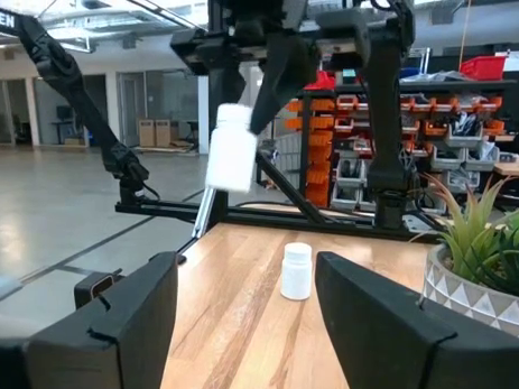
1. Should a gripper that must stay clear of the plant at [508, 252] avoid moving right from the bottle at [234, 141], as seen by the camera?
yes
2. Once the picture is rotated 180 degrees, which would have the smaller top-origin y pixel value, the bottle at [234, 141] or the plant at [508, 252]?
the plant
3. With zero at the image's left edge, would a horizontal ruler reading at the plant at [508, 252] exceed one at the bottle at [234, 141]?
yes
